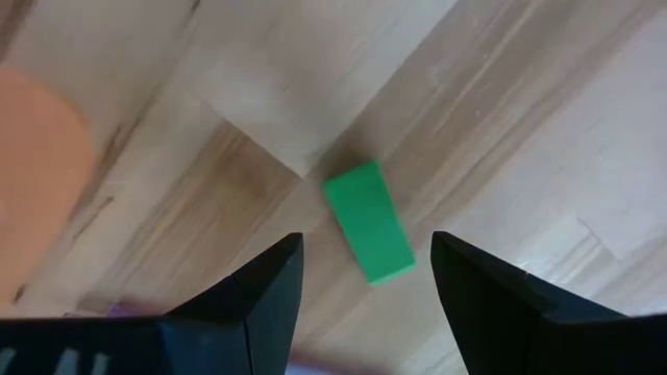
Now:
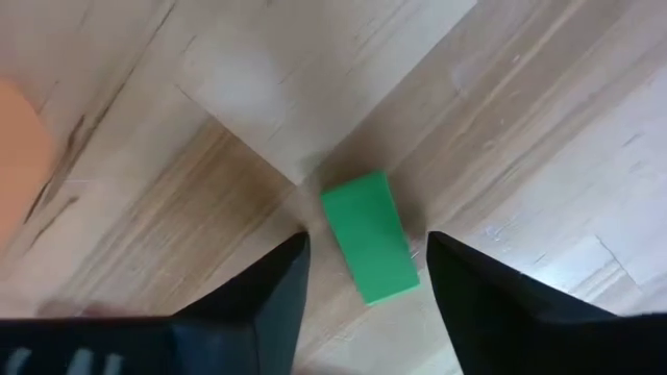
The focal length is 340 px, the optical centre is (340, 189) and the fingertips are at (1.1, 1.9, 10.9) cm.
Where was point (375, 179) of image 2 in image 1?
[370, 169]
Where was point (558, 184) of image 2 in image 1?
[531, 170]
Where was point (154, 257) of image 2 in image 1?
[180, 249]
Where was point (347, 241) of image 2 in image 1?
[348, 225]
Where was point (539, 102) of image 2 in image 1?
[507, 95]
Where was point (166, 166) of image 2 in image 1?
[189, 165]
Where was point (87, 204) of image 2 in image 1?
[121, 203]
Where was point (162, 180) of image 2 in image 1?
[186, 178]
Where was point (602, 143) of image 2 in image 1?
[565, 131]
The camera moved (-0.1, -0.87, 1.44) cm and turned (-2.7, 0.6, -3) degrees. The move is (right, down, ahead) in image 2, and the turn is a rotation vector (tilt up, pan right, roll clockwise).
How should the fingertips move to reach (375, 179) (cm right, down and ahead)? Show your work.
Match in image 1: (370, 169)
Lens distortion: small
With the camera's turn undone = (370, 169) rotated by (2.7, -0.6, 3) degrees = (368, 154)
Disparity in y = 154 - 179 = -25 px
Pixels from centre = 154 - 189 = -35 px
Depth = (focal length · move down - pixels from centre · move ahead) / disparity = (340 · (-0.87) - (-35) · 1.44) / (-25) = (-295.8 - (-50.4)) / (-25) = -245.4 / (-25) = 9.8 cm
Right of the camera = (x - centre x) · depth / focal length = (375 - 340) · 9.8 / 340 = 1.0 cm
Down from the camera = (y - centre y) · depth / focal length = (179 - 189) · 9.8 / 340 = -0.3 cm
From the fingertips = (right, down, depth) - fingertips = (1.0, -0.3, 9.8) - (1.1, 1.9, 10.9) = (-0.1, -2.2, -1.1) cm
If I closed now, would that point be between the fingertips? no
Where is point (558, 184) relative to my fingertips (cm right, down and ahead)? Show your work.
Match in image 1: (531, 170)
Lens distortion: small
With the camera's turn undone = (531, 170) rotated by (2.7, -0.6, 3) degrees = (528, 164)
Disparity in x = 528 - 558 = -30 px
Pixels from centre = 528 - 340 = 188 px
Depth = (focal length · move right - pixels from centre · move ahead) / disparity = (340 · (-0.1) - 188 · 1.44) / (-30) = (-34 - 270.72) / (-30) = -304.72 / (-30) = 10.2 cm
Right of the camera = (x - centre x) · depth / focal length = (558 - 340) · 10.2 / 340 = 6.5 cm
Down from the camera = (y - centre y) · depth / focal length = (184 - 189) · 10.2 / 340 = -0.1 cm
From the fingertips = (right, down, depth) - fingertips = (6.5, -0.1, 10.2) - (1.1, 1.9, 10.9) = (5.4, -2.0, -0.7) cm
If I closed now, would that point be between the fingertips? no
